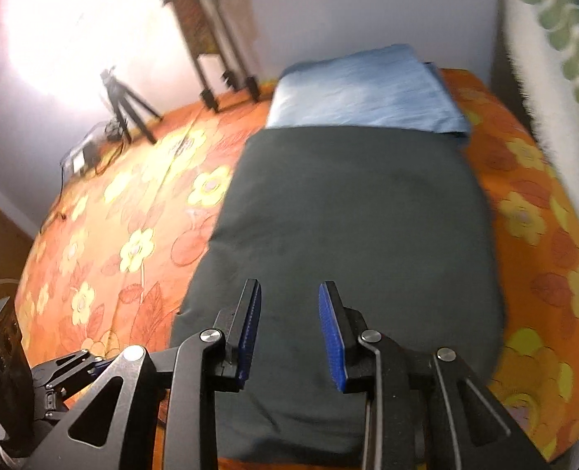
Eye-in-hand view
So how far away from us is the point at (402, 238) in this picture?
164 mm
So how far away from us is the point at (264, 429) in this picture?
122 mm
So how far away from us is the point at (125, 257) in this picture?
281 mm
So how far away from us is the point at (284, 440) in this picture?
115 mm
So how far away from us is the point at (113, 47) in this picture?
328 mm
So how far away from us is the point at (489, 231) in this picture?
138 mm
